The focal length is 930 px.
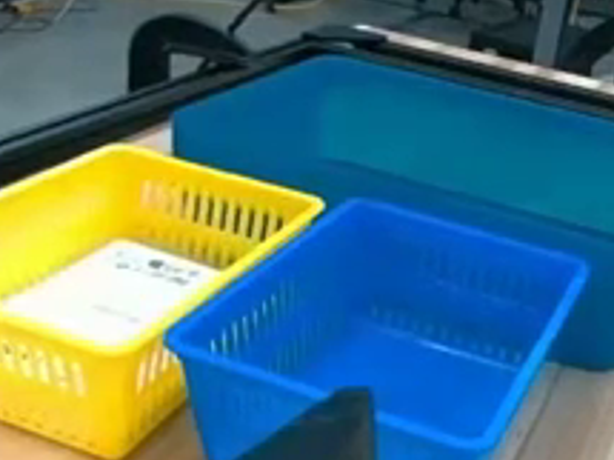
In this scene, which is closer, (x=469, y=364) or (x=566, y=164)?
(x=469, y=364)

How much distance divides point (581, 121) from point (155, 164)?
0.26 meters

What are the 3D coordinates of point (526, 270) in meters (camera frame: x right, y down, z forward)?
(0.095, 0.017, 0.390)

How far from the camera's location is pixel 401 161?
0.61m

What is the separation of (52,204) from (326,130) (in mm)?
239

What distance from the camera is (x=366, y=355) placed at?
1.331 ft

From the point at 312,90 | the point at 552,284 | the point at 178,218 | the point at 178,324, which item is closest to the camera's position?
the point at 178,324

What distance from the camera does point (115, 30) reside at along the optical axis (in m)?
4.02

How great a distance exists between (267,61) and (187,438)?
0.47 m

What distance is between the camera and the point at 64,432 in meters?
0.34

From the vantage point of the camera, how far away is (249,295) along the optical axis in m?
0.35

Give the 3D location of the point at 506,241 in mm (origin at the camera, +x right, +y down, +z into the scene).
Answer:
(87, 5, 395)

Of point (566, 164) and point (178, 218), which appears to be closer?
point (178, 218)

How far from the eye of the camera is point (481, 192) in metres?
0.59

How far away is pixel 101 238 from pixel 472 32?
381.2cm

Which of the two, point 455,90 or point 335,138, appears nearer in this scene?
point 455,90

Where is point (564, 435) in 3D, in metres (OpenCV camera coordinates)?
(0.105, 0.084, 0.364)

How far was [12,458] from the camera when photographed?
33.6cm

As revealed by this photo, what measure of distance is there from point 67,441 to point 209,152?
0.17 metres

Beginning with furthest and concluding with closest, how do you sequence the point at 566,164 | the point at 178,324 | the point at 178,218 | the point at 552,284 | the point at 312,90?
1. the point at 312,90
2. the point at 566,164
3. the point at 178,218
4. the point at 552,284
5. the point at 178,324

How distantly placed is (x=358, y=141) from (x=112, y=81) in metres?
2.88

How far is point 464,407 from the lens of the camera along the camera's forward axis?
37.6 cm

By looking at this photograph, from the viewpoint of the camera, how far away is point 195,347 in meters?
0.32
